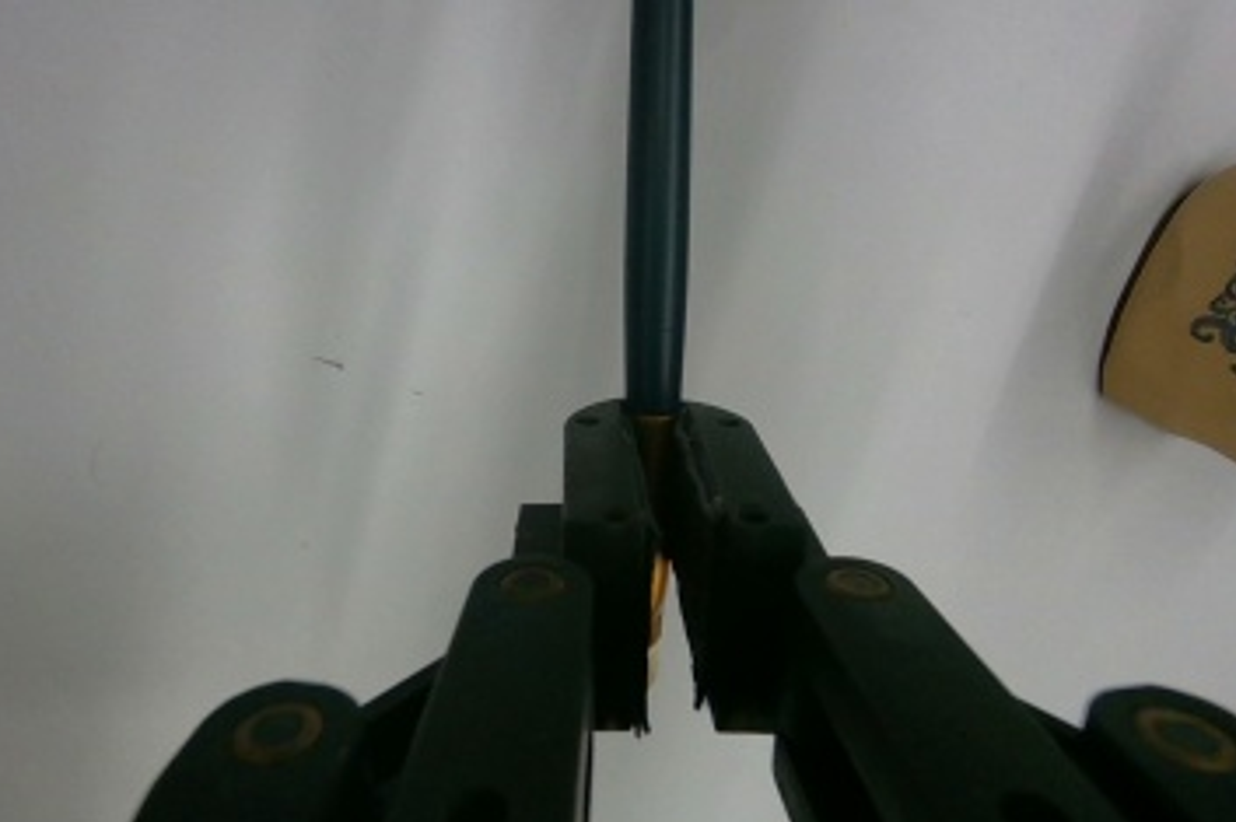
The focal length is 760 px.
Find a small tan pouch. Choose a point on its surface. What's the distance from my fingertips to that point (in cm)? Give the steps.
Where the fingertips would meet: at (647, 463), depth ≈ 11.2 cm
Small tan pouch: at (1213, 369), depth ≈ 19.7 cm
Ahead = object depth - fingertip depth = 19.7 - 11.2 = 8.5 cm
Right of the fingertips ≈ 15.5 cm
Down from the fingertips ≈ -1.9 cm
Total distance = √(ahead² + right² + down²) = √(8.5² + 15.5² + (-1.9)²) = 17.8 cm
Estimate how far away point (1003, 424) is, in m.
0.225
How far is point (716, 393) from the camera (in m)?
0.191
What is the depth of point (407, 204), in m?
0.156
